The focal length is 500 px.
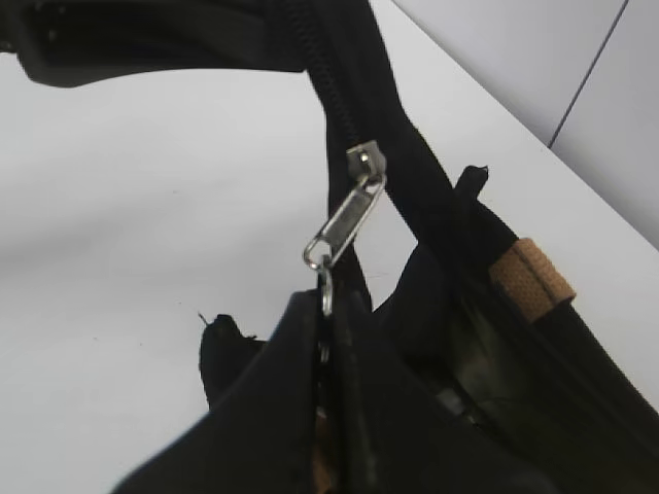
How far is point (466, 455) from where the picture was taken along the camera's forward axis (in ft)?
0.200

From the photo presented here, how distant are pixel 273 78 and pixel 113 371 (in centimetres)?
29.4

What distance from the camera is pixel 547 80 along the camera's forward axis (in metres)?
0.441

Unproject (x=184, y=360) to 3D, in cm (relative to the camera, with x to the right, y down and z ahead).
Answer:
(-9.9, 8.9, 34.1)

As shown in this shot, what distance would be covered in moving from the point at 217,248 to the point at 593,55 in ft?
1.071

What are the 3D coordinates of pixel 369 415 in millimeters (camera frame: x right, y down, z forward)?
(5, 26, 71)

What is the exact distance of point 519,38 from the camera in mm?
452

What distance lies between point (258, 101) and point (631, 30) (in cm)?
30.2

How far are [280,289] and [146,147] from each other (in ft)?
0.607

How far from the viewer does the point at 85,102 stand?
475 millimetres

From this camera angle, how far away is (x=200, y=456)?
61 millimetres

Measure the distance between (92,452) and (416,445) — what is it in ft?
1.045

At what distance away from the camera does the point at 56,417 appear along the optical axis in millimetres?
327

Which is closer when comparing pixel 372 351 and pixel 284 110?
pixel 372 351

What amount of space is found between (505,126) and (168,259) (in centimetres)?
30.1

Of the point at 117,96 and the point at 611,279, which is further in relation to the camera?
the point at 117,96

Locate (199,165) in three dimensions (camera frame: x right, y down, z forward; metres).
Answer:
(-0.114, -0.054, 0.434)

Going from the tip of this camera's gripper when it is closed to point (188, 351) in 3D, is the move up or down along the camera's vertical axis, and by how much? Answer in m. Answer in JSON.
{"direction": "down", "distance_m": 0.059}

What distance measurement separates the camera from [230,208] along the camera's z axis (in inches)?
16.15

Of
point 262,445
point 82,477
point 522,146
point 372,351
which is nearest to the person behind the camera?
point 262,445

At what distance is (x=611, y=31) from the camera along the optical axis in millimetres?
374

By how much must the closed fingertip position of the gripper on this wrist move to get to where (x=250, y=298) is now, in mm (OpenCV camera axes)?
(-58, 26, 247)

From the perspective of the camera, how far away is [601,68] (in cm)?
39.0

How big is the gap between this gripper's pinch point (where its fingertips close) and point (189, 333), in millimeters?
256

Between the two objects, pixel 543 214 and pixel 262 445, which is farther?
pixel 543 214

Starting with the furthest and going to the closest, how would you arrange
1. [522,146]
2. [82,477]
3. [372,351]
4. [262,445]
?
[522,146], [82,477], [372,351], [262,445]

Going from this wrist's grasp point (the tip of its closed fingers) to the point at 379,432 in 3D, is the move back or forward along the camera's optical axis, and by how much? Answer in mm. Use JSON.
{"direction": "back", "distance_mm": 55}
